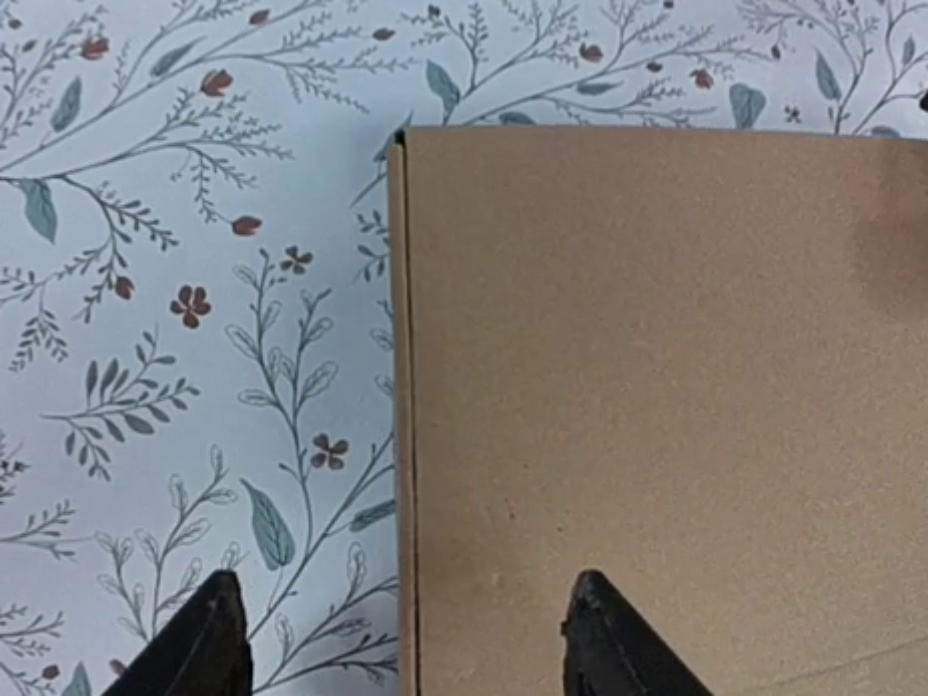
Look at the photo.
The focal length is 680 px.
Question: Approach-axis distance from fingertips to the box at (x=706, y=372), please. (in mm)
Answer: About 97mm

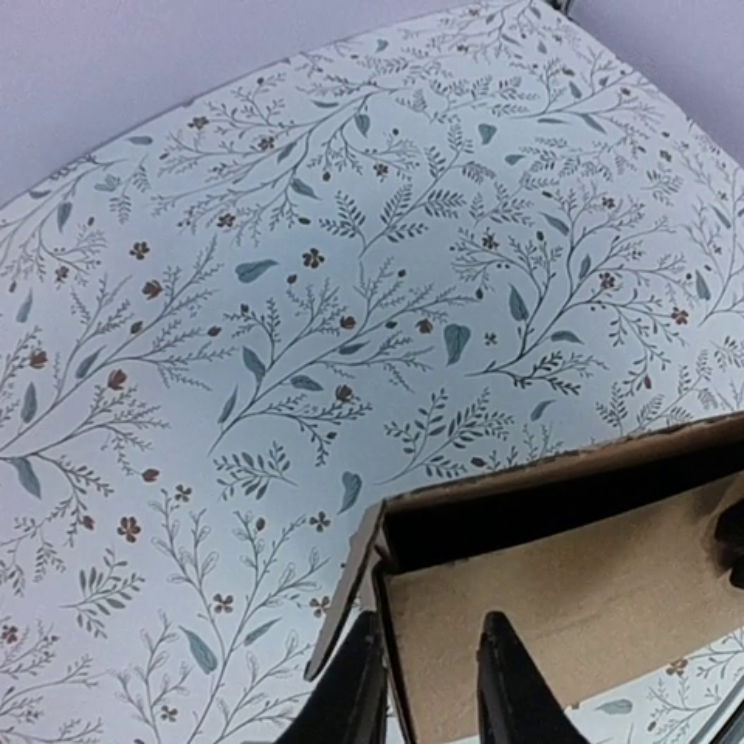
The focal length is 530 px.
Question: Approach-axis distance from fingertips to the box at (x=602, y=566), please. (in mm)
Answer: About 54mm

